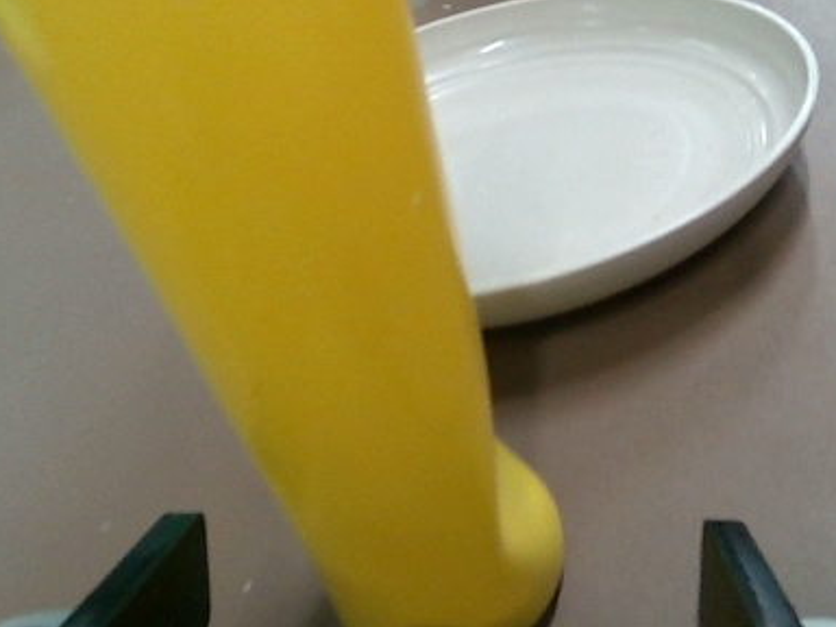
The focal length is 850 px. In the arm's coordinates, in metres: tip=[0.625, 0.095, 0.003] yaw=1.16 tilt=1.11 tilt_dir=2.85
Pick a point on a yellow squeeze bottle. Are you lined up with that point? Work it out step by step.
Yellow squeeze bottle: pixel (273, 205)
Where the gripper would land if lowered vertically: (470, 556)
Error right in the picture ≈ 0.007 m (as if seen from straight overhead; perspective puts the point's pixel left of the landing spot)
Error up in the picture ≈ -0.025 m (as if seen from straight overhead; perspective puts the point's pixel above the landing spot)
Picture right, in the arm's axes = (cos(yaw), sin(yaw)) = (cos(1.16), sin(1.16)) = (0.399, 0.917)
Picture up, in the arm's axes = (-sin(yaw), cos(yaw)) = (-0.917, 0.399)
Move = error right * picture right + error up * picture up = 0.007 * (0.399, 0.917) + (-0.025) * (-0.917, 0.399) = (0.026, -0.004) m
Goal = tip + move = (0.625, 0.095) + (0.026, -0.004) = (0.651, 0.091) m
Distance to move = sqrt(0.026^2 + (-0.004)^2) = 0.026 m
Lined up (within 0.02 m)? 0.026 >= 0.02, so no
